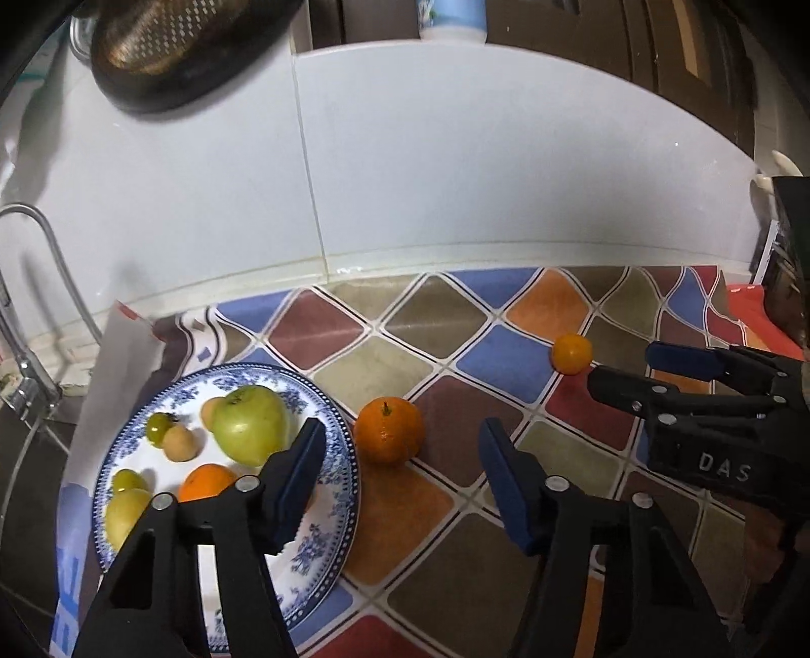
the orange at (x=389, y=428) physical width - 4.0 centimeters.
